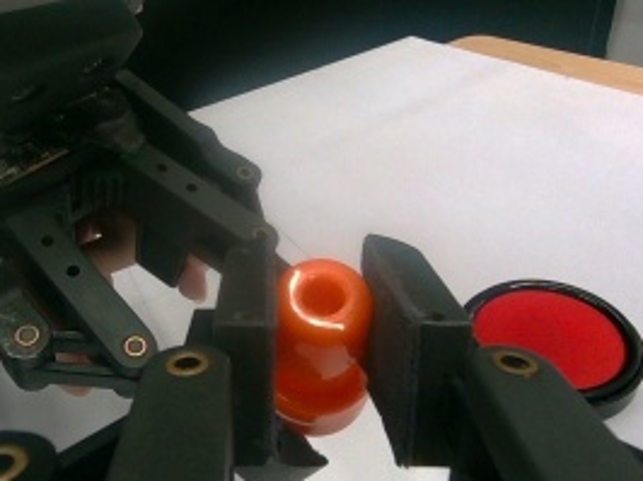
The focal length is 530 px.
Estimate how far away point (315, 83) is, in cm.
50.8
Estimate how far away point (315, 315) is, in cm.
9.1
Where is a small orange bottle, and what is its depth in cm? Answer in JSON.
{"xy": [325, 296], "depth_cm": 9.4}
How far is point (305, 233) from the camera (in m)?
0.318
